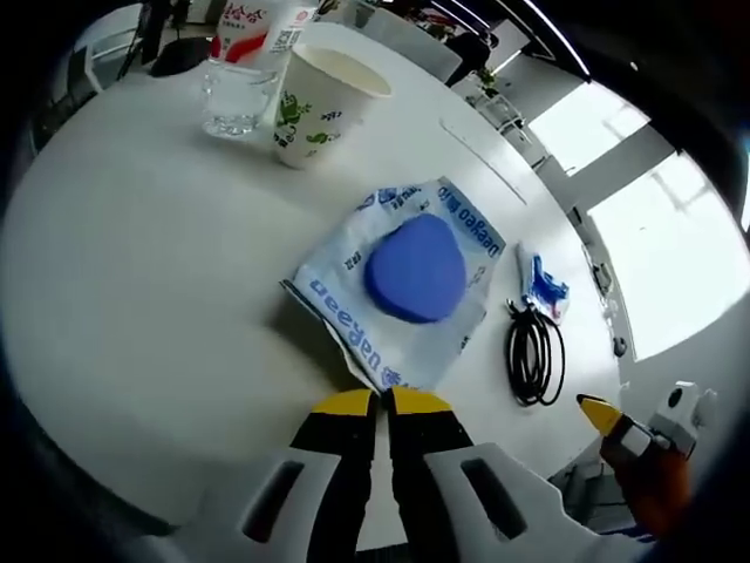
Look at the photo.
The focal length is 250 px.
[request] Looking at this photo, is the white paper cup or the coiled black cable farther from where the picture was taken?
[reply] the coiled black cable
